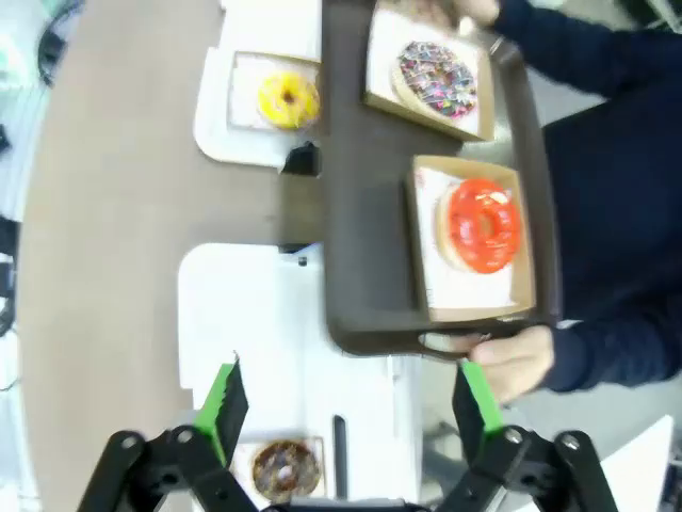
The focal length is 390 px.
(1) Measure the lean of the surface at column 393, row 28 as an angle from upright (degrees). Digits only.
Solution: 85
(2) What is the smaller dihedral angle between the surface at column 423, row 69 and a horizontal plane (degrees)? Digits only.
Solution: 3
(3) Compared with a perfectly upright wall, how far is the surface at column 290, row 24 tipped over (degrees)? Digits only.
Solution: 87
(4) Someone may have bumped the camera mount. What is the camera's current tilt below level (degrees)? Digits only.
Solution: 67
